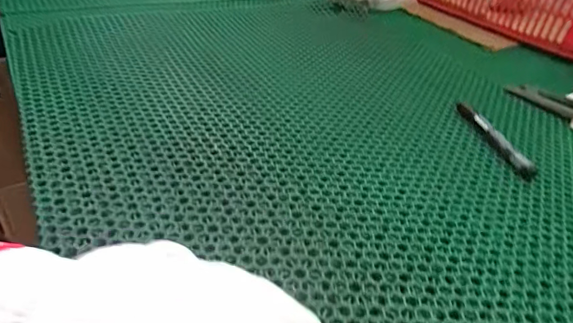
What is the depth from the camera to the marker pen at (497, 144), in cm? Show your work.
Opposite edges: (456, 103), (534, 176)
Real size parallel to the image plane ≈ 13.2 cm
Size in the image = √((534 - 456)² + (176 - 103)²) = 107 px
Focal length ≈ 390 px
Depth = focal length × real size / size in the image = 390 × 13.2 / 107 = 48.1 cm
